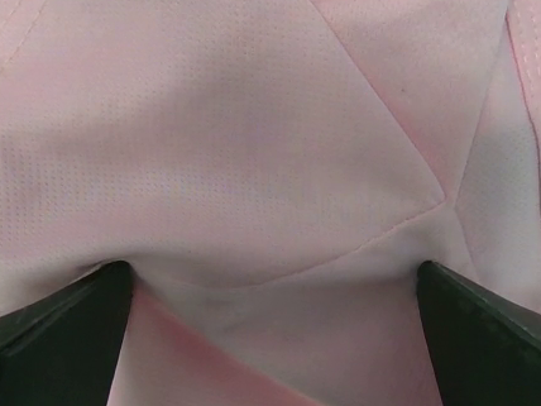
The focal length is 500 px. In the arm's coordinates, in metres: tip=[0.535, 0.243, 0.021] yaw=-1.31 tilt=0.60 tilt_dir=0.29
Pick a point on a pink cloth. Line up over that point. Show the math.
Pink cloth: at (279, 103)
Going straight down, the gripper lands at: (272, 271)
Error right in the image ≈ 0.002 m
Error up in the image ≈ 0.050 m
Image right, in the arm's axes = (cos(yaw), sin(yaw)) = (cos(-1.31), sin(-1.31)) = (0.258, -0.966)
Image up, in the arm's axes = (-sin(yaw), cos(yaw)) = (0.966, 0.258)
Move = error right × image right + error up × image up = 0.002 × (0.258, -0.966) + 0.050 × (0.966, 0.258) = (0.049, 0.011) m
Goal = tip + move = (0.535, 0.243) + (0.049, 0.011) = (0.584, 0.254) m
Length of the move = √(0.049² + 0.011²) = 0.050 m
Lined up before moving (within 0.02 m)? 0.050 ≥ 0.02, so no
